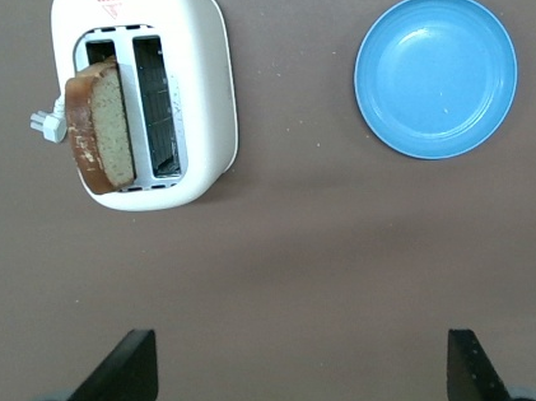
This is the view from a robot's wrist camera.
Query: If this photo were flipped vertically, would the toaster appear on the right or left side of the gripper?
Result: left
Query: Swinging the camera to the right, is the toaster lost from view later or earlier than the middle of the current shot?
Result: earlier
